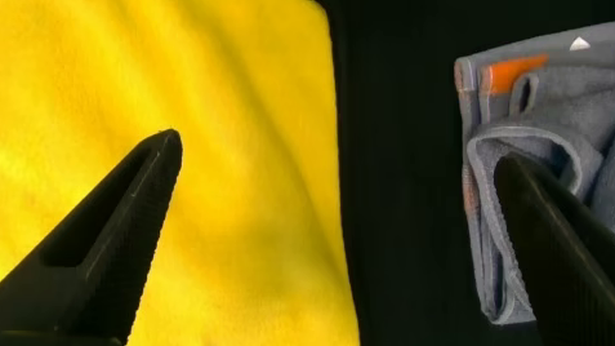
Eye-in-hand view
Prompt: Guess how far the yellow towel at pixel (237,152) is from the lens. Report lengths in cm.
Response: 23.5 centimeters.

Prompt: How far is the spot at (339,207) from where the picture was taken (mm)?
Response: 253 millimeters.

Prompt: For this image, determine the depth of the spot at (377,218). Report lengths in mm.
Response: 258 millimeters.

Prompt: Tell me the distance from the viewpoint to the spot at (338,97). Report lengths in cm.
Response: 24.7 centimeters.

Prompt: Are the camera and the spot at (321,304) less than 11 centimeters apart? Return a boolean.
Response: False

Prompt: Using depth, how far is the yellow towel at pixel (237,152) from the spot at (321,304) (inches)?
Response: 4.1 inches.

